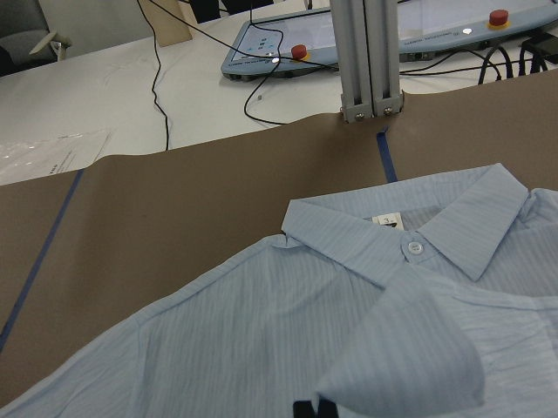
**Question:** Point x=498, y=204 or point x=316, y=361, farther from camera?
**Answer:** point x=498, y=204

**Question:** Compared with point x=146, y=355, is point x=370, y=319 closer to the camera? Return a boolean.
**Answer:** true

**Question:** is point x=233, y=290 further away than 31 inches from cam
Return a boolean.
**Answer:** false

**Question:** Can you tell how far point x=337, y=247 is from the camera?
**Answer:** 14.5 inches

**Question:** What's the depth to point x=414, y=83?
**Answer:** 26.8 inches

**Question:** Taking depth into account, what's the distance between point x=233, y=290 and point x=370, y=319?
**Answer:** 6.2 inches

